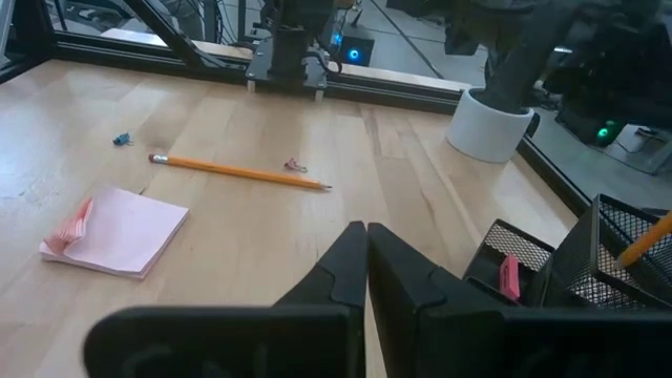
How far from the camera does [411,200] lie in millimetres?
375

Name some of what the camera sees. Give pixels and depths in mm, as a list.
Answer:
- pink eraser [509, 275]: 285 mm

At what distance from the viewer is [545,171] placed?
0.462 metres

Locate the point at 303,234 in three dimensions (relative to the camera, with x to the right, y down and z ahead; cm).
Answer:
(-2.7, 4.2, 30.6)

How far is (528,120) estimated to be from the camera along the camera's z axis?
45.1cm

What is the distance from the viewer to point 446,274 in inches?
2.81

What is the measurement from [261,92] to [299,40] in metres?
0.098

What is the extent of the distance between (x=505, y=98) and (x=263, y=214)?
0.340m

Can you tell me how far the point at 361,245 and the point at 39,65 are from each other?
605 mm

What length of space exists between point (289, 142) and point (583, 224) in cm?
31.1

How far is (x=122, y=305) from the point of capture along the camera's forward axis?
0.739 feet

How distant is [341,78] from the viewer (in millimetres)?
582

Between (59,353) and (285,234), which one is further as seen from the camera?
(285,234)

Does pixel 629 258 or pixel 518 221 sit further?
pixel 518 221

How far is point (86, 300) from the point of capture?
0.223 meters

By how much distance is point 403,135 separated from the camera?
496 millimetres

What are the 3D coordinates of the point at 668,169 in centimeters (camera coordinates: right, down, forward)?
(262.0, -14.2, 265.4)

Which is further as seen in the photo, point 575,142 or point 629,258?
point 575,142
